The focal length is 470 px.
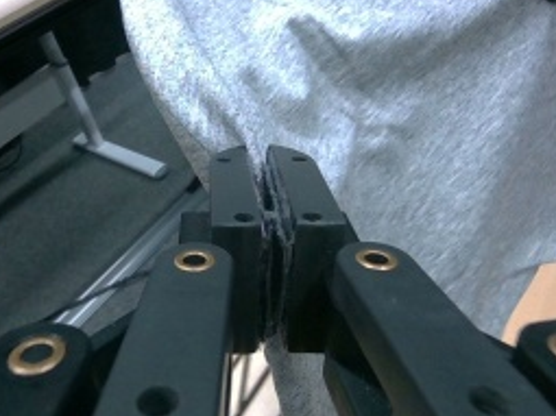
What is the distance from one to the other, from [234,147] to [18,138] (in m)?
2.202

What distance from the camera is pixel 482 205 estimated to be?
8.00 inches

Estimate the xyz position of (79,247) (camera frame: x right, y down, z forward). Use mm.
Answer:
(-651, 129, 1493)

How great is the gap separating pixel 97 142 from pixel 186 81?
1.813 m

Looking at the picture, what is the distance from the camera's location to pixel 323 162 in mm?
173

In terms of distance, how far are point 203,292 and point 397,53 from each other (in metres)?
0.145

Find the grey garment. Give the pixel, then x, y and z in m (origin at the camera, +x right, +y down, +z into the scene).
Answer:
(419,75), at (0.054, -0.052, 0.189)

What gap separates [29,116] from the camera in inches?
61.93

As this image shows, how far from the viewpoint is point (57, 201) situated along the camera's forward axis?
166.4 centimetres

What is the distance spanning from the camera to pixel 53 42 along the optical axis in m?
1.531

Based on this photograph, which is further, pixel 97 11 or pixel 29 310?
pixel 97 11

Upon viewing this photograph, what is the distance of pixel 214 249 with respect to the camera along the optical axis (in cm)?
7.8

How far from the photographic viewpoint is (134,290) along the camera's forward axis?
1.344 metres

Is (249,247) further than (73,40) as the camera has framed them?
No

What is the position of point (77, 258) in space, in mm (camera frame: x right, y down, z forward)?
(-643, 161, 1458)

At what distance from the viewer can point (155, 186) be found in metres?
1.653

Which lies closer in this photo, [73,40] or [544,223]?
[544,223]

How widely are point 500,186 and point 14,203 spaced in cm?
184.1
